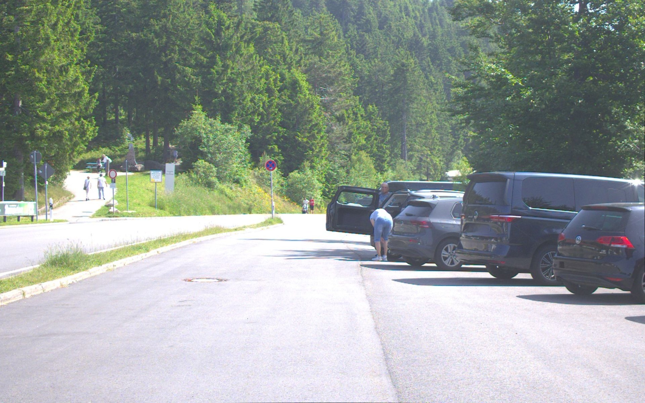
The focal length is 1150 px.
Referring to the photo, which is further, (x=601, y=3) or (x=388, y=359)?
(x=601, y=3)

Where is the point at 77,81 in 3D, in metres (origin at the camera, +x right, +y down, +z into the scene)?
(-14.78, -7.00, 69.90)

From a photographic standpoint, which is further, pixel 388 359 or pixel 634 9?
pixel 634 9

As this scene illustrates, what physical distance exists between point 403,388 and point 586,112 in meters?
21.0

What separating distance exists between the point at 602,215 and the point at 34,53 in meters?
54.9

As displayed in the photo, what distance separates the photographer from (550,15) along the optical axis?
30.9 m

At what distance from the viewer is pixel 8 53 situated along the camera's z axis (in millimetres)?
68520

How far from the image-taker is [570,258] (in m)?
16.7

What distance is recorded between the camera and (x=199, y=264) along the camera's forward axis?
22553 millimetres

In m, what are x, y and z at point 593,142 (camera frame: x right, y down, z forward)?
(7.04, -1.39, 29.63)

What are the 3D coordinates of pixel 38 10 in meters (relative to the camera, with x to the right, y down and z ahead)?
(-16.42, -10.85, 67.10)

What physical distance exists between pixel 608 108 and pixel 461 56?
41.1 feet

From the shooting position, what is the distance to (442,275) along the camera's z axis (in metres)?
21.0

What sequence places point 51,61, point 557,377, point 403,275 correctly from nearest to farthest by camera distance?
point 557,377 → point 403,275 → point 51,61

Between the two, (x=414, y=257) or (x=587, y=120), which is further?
(x=587, y=120)

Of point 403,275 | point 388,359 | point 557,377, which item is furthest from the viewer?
point 403,275

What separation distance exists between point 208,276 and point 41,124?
4931 cm

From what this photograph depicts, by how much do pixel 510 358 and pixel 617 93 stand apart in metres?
19.4

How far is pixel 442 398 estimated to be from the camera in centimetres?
831

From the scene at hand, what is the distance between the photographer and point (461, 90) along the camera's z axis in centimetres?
4108

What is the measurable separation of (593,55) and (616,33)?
1.83m

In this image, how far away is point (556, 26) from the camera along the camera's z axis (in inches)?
1203

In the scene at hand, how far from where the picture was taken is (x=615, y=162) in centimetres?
2980
